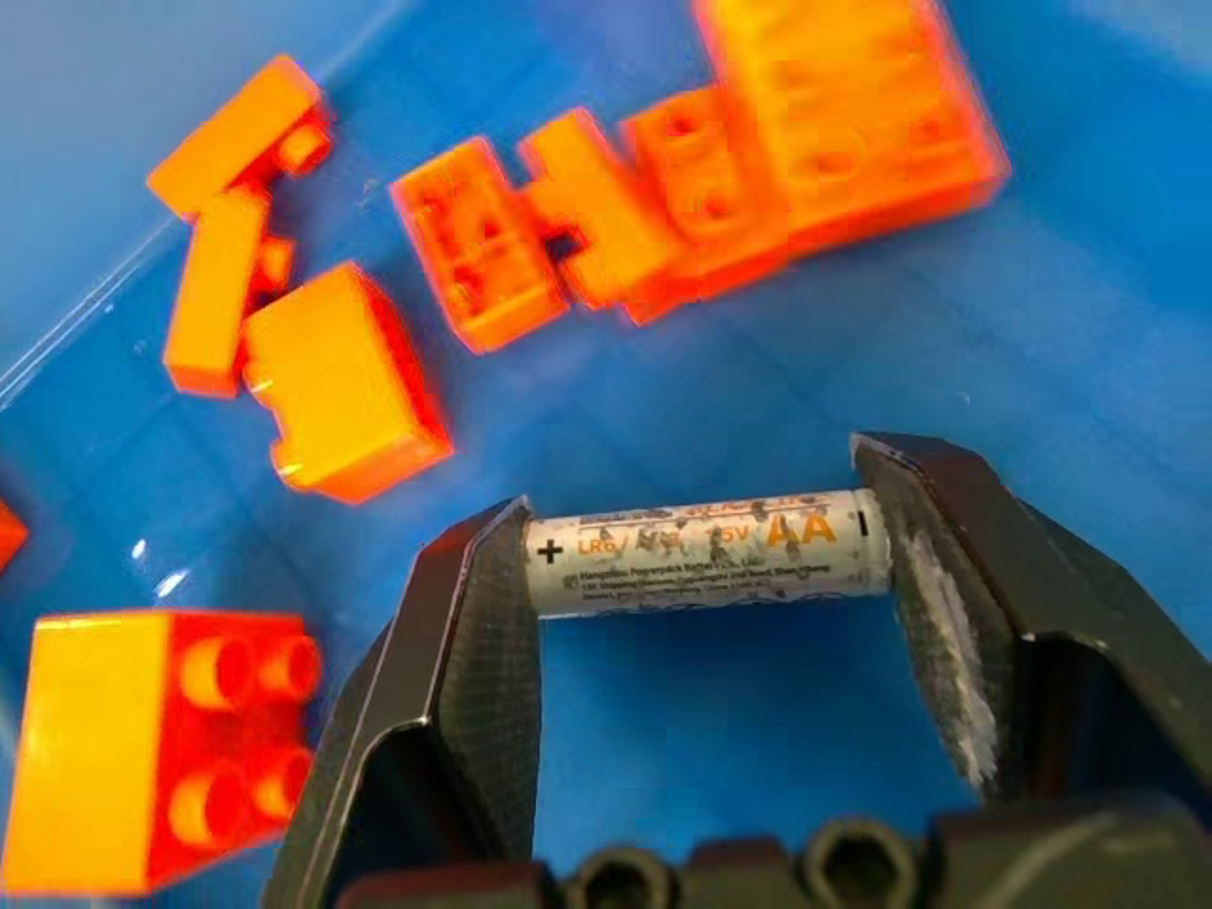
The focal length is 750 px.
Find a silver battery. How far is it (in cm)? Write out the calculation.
Position in the image: (707, 555)
Endpoints: (529, 568), (886, 540)
Span in the image = √((886 - 529)² + (568 - 540)²) = 358 px
True span ≈ 4.5 cm
Depth = focal length · true span / span in the image = 750 · 4.5 / 358 = 9.4 cm
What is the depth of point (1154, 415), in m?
0.105
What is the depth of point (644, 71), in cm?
13.2
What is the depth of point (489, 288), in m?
0.114
